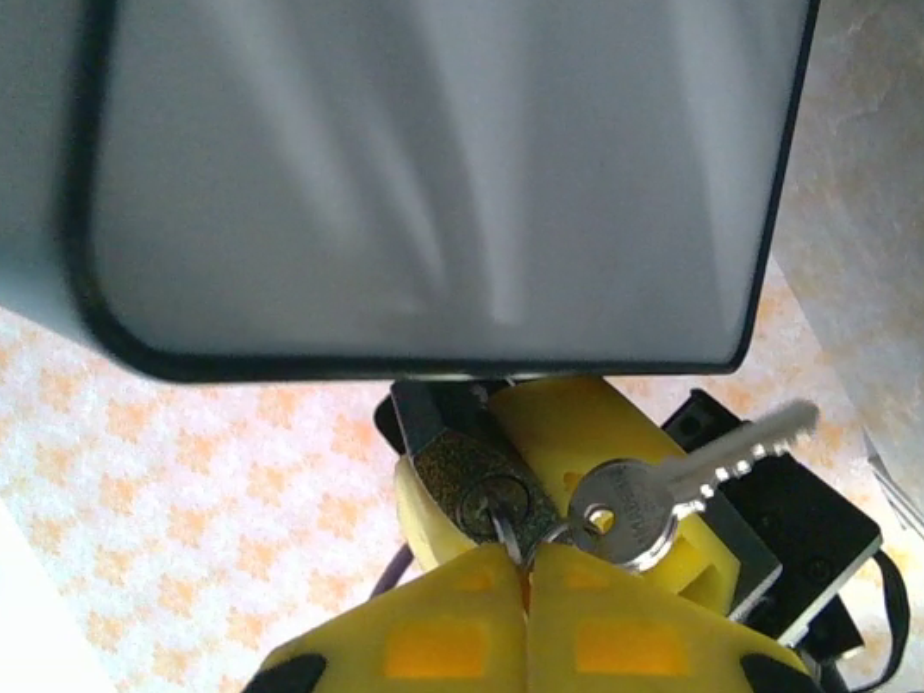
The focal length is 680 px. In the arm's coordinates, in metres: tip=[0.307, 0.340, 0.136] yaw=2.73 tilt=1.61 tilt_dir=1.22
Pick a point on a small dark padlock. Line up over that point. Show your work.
Small dark padlock: pixel (461, 473)
Spot straight below the gripper: right of the picture
Offset right in the picture ≈ -0.009 m
Offset up in the picture ≈ -0.018 m
Picture right, in the arm's axes = (cos(yaw), sin(yaw)) = (cos(2.73), sin(2.73)) = (-0.916, 0.400)
Picture up, in the arm's axes = (-sin(yaw), cos(yaw)) = (-0.400, -0.916)
Move = offset right × picture right + offset up × picture up = -0.009 × (-0.916, 0.400) + (-0.018) × (-0.400, -0.916) = (0.015, 0.013) m
New position = tip + move = (0.307, 0.340) + (0.015, 0.013) = (0.322, 0.353) m
Length of the move = √(0.015² + 0.013²) = 0.01985 m
Lined up already (within 0.02 m)? 0.01985 < 0.02, so yes
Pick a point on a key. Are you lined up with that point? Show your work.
Key: pixel (636, 502)
Spot straight below the gripper: right of the picture
Offset right in the picture ≈ 0.013 m, after correcting for the viewing angle (in raw pixels, the point is left of the landing spot)
Offset up in the picture ≈ -0.019 m
Picture right, in the arm's axes = (cos(yaw), sin(yaw)) = (cos(2.73), sin(2.73)) = (-0.916, 0.400)
Picture up, in the arm's axes = (-sin(yaw), cos(yaw)) = (-0.400, -0.916)
Move = offset right × picture right + offset up × picture up = 0.013 × (-0.916, 0.400) + (-0.019) × (-0.400, -0.916) = (-0.004, 0.023) m
New position = tip + move = (0.307, 0.340) + (-0.004, 0.023) = (0.303, 0.363) m
Length of the move = √((-0.004)² + 0.023²) = 0.023 m
Lined up (within 0.02 m)? 0.023 ≥ 0.02, so no
